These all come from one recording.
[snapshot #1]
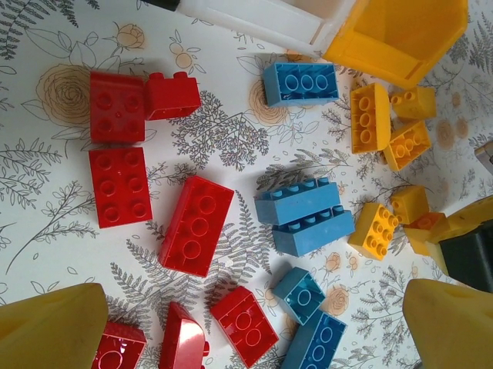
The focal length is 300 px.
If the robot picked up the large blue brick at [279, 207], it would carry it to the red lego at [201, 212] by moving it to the left in the frame.
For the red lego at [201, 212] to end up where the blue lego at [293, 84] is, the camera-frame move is 2.8 in right, 4.0 in up and 1.7 in forward.
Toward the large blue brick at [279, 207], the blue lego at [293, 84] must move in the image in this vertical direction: down.
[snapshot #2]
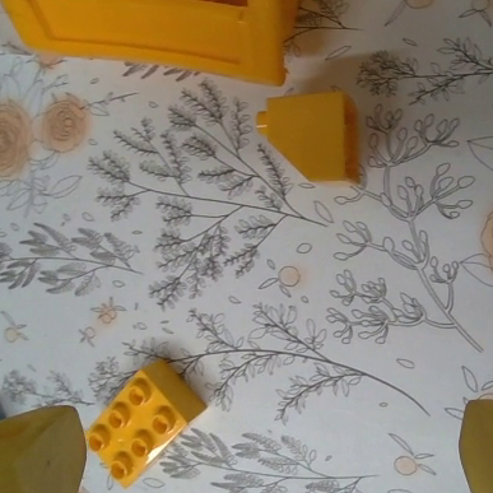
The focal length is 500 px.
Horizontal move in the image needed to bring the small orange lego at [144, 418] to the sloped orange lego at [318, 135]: right.
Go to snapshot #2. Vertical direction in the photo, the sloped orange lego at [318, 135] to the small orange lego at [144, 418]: down.
